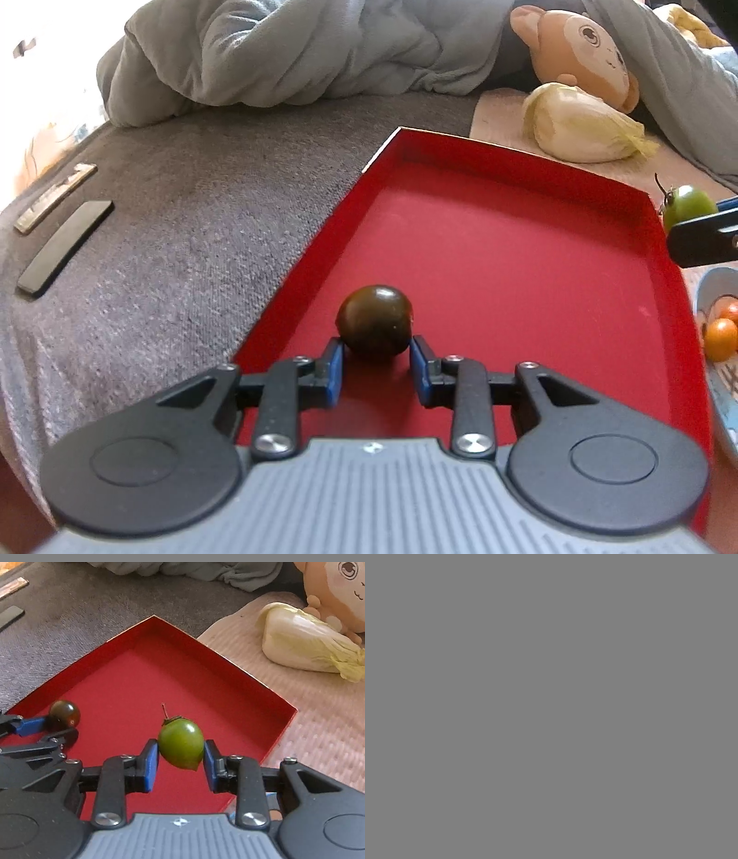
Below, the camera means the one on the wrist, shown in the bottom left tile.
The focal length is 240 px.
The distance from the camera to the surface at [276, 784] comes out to 9 cm.
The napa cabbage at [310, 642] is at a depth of 29 cm.
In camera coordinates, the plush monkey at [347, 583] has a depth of 29 cm.
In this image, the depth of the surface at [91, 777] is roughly 9 cm.
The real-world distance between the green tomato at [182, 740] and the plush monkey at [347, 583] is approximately 38 cm.
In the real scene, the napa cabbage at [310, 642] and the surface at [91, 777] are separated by 31 cm, point to point.
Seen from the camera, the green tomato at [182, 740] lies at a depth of 14 cm.
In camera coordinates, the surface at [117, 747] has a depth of 26 cm.
